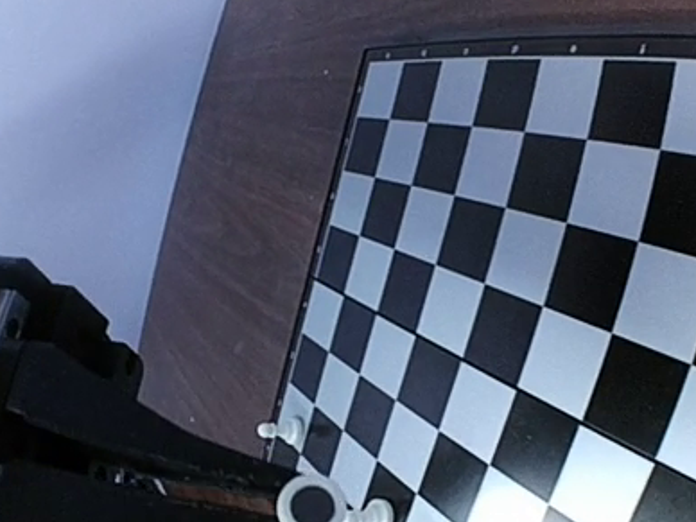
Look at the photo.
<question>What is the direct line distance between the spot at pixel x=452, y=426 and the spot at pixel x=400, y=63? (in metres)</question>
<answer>0.186 m</answer>
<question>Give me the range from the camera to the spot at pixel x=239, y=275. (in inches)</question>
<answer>18.6 in</answer>
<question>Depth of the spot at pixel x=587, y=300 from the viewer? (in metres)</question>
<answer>0.200 m</answer>
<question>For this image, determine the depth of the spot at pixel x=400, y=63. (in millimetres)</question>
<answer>312 mm</answer>
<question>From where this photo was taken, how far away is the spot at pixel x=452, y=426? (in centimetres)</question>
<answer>24.3 cm</answer>
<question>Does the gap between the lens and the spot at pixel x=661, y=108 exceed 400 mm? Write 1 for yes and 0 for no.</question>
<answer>0</answer>
